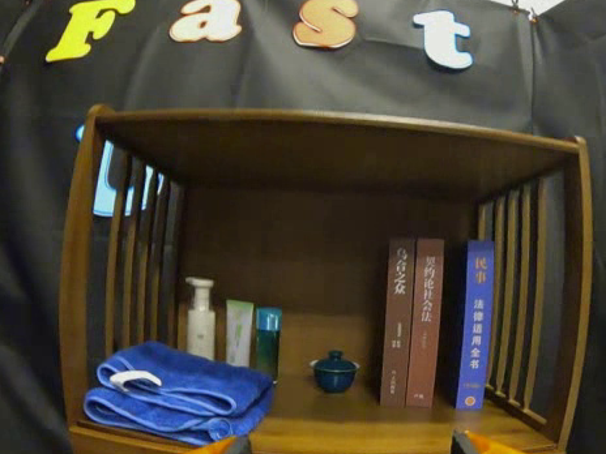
What is the distance between the camera and the small dark lidded cup? Report lengths in mm. No need to be exact.
That's 574 millimeters.
What's the depth to the wooden cabinet @ [324, 305]? Report lengths in mm. No need to be exact.
710 millimeters, roughly.
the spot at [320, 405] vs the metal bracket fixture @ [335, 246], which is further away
I don't see the metal bracket fixture anywhere in the frame.
Calculate the distance from the spot at [392, 325] to the spot at [20, 453]. Report lengths in mm. No need to be exact.
Roughly 1297 millimeters.
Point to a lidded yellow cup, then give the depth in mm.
I can't spot any lidded yellow cup.
